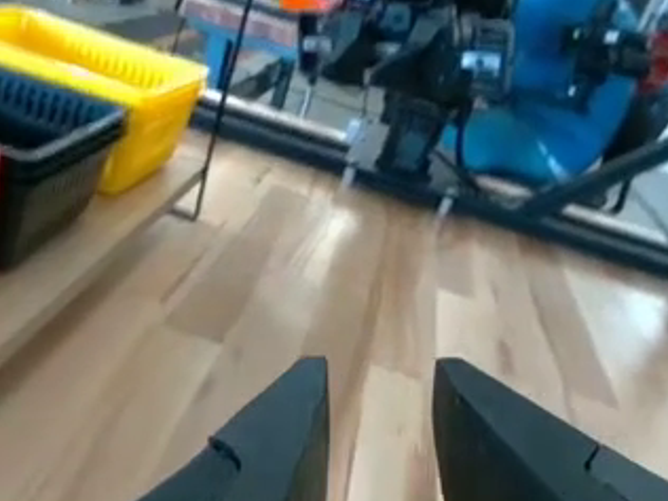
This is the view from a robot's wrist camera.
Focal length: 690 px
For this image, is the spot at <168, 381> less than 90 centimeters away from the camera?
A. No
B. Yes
B
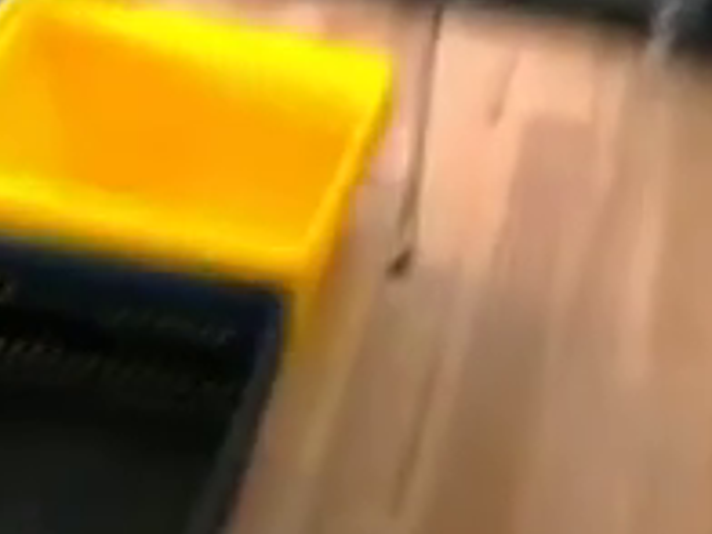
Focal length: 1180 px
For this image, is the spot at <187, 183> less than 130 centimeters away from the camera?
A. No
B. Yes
B
